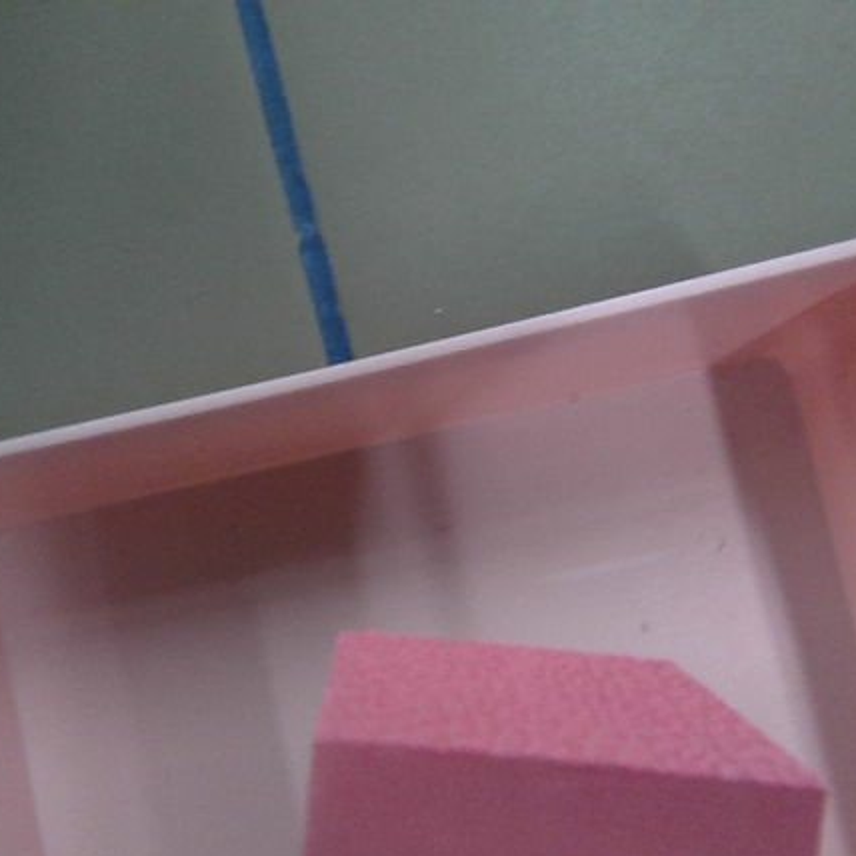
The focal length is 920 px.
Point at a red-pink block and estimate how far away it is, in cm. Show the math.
Pixel: (523, 801)
Opposite edges: (312, 794), (816, 839)
Span in pixels = √((816 − 312)² + (839 − 794)²) = 506 px
Physical span ≈ 5.2 cm
Distance from the camera = focal length × physical span ÷ span in pixels = 920 × 5.2 ÷ 506 = 9.5 cm
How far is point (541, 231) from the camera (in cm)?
34.0
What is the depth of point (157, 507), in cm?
34.7
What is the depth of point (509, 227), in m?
0.342
